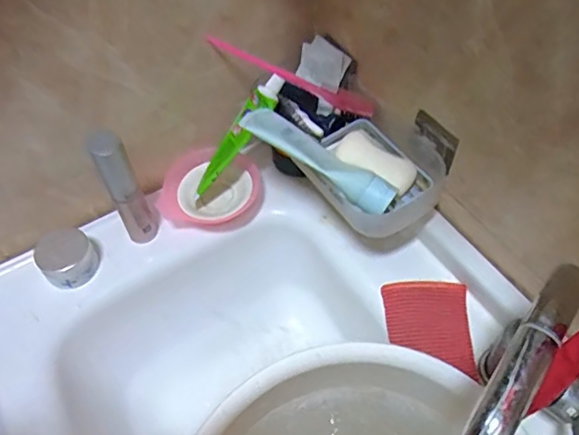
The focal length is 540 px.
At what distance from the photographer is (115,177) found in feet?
1.762

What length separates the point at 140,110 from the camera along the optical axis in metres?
0.590

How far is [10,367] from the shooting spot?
0.560m

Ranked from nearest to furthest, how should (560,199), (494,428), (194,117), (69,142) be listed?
(494,428)
(560,199)
(69,142)
(194,117)

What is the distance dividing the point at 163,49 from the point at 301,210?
0.240m

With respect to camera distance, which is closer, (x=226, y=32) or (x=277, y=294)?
(x=226, y=32)

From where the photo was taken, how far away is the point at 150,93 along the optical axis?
0.582 metres

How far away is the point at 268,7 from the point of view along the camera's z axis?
1.941 ft

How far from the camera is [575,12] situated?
352 millimetres

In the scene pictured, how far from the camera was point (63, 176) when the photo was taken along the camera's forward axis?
0.592 m

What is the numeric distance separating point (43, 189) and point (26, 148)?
0.217ft

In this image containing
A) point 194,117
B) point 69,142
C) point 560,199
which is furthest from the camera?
point 194,117

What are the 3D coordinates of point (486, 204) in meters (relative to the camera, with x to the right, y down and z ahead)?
(0.194, -0.013, 0.528)

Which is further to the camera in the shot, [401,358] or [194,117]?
[194,117]

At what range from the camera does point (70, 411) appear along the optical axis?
59.7 cm

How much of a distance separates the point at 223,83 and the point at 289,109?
8.6cm

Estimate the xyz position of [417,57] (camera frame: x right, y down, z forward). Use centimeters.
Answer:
(12.1, -15.1, 50.8)

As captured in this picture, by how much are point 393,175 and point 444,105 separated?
8.6 centimetres

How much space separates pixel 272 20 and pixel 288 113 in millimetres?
104

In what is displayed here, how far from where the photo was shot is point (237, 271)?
0.659 meters

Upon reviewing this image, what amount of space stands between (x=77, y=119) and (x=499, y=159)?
16.27 inches

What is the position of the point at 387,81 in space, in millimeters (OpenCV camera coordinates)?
(103, -143, 566)

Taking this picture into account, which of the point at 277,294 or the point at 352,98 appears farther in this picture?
the point at 277,294
